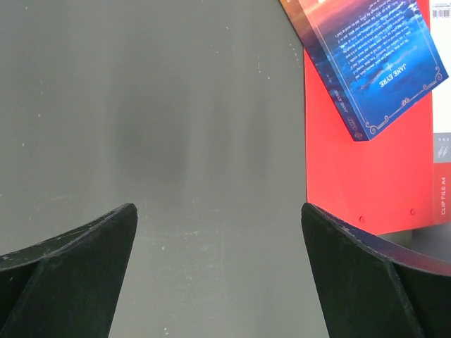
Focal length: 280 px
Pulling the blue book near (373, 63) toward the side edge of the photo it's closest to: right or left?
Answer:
Right.
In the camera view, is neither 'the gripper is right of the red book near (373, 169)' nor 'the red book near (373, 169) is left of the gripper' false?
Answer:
No.
